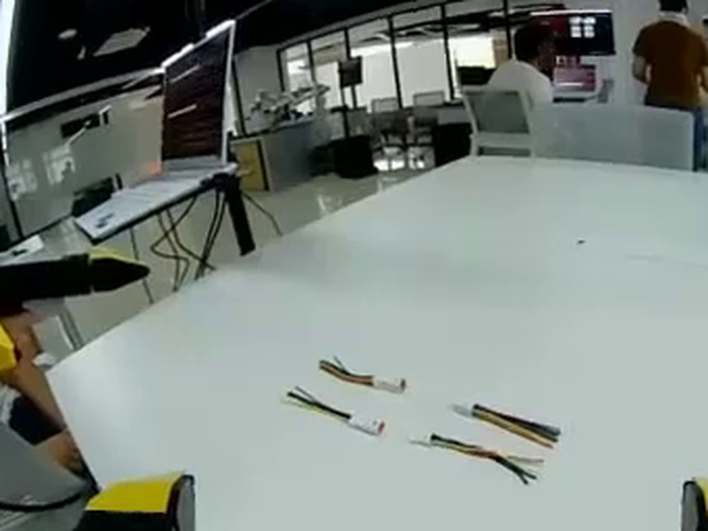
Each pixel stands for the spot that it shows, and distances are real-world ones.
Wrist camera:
> distance point (77, 210) and point (113, 46)
543.5 centimetres
> What is the direct line distance between point (655, 361) and point (418, 480)?
22.4 centimetres
> Report the depth value at point (77, 210).
73.1 centimetres
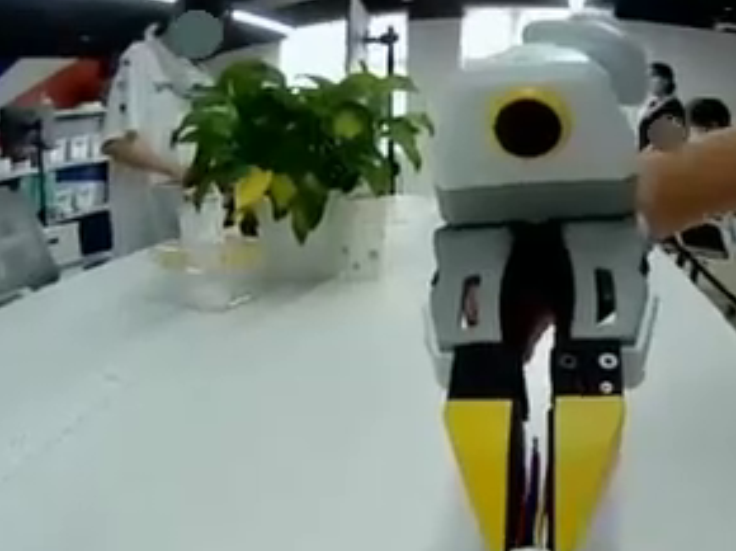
> distance point (387, 156) and point (128, 72)
106.1 centimetres
> What is the direct line distance between point (638, 356) and point (483, 341)?
5.1 centimetres
> Report the depth value at point (128, 72).
137.0 centimetres
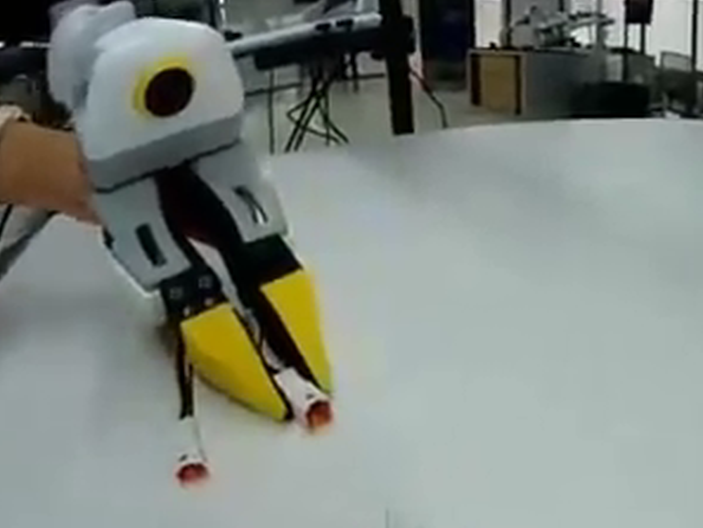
> distance point (353, 406) and point (351, 320)
6.1 centimetres
> What is the direct line distance between point (547, 41) and point (578, 358)?
569.6 centimetres
> Report the depth value at point (547, 41).
484.8 centimetres
